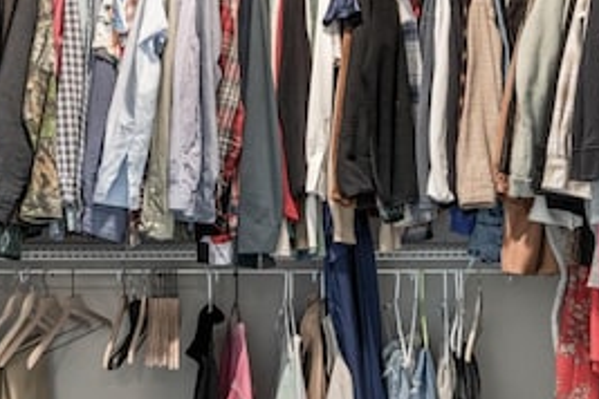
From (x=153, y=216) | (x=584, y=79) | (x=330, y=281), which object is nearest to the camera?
(x=584, y=79)

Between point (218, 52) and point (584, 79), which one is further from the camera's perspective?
point (218, 52)

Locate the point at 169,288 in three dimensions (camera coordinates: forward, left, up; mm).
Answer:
(2036, 455, -304)

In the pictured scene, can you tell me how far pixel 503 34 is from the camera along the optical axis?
174cm

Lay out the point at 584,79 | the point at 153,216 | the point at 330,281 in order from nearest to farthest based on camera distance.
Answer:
1. the point at 584,79
2. the point at 153,216
3. the point at 330,281

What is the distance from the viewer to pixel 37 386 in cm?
187

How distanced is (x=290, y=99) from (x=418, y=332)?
968mm

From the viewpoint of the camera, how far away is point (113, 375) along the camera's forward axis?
6.81 ft

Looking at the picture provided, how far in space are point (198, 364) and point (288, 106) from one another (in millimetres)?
876

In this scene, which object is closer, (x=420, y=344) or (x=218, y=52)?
(x=218, y=52)

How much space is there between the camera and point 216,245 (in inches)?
64.6

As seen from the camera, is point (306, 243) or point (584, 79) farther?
point (306, 243)

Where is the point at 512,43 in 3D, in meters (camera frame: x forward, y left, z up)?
(1.76, -0.55, 0.42)

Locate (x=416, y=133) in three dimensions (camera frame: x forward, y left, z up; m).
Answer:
(1.66, -0.29, 0.17)

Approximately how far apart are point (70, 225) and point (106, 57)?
45cm

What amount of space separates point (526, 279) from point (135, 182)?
1458 millimetres

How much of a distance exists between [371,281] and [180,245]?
66 cm

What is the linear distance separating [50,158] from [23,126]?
11cm

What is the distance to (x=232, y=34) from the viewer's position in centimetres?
166

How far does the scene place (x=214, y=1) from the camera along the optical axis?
164 cm

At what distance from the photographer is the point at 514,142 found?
150 cm

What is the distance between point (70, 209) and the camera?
1.55 meters

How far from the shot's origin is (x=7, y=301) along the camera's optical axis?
6.43 feet
